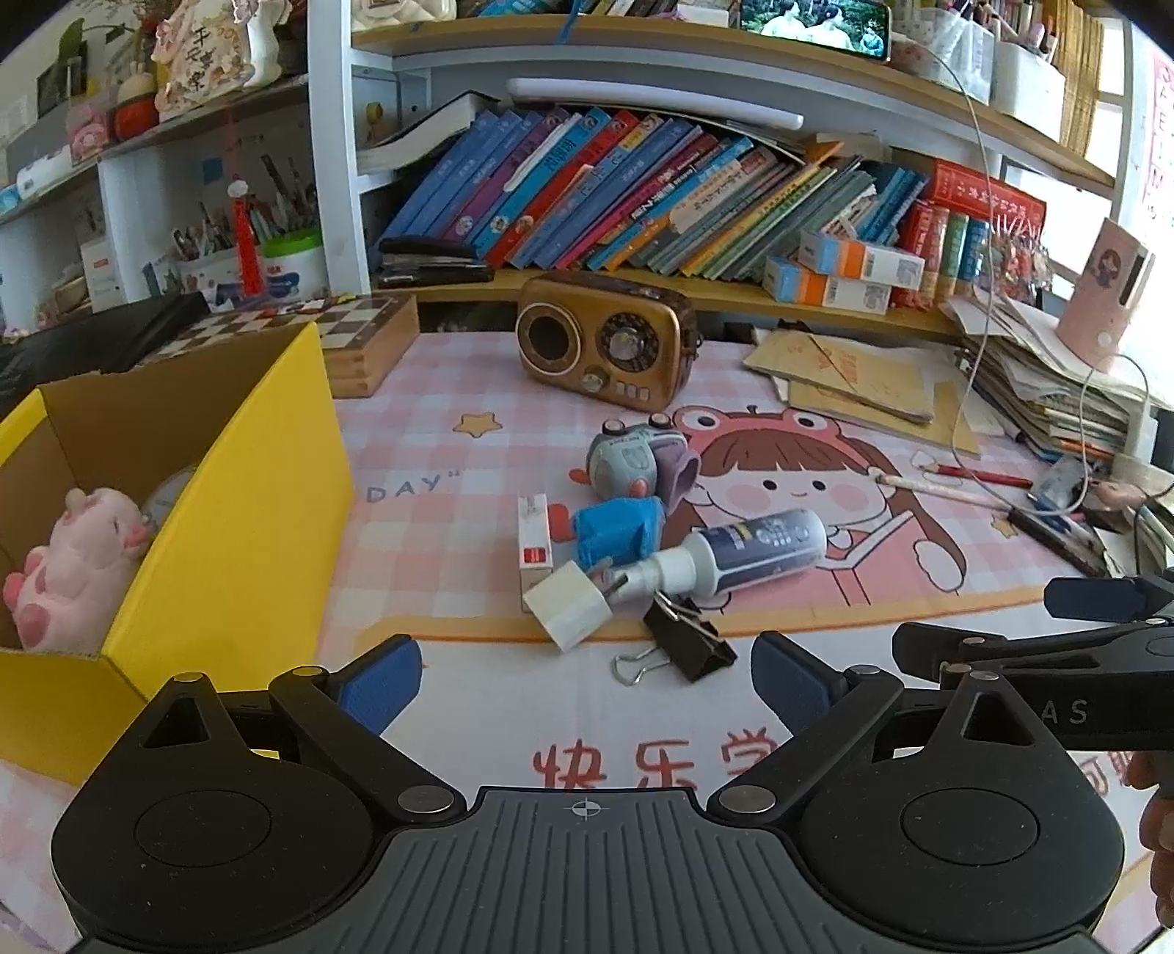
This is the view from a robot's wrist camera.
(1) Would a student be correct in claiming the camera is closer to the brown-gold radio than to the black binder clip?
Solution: no
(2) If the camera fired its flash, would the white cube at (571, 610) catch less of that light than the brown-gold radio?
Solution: no
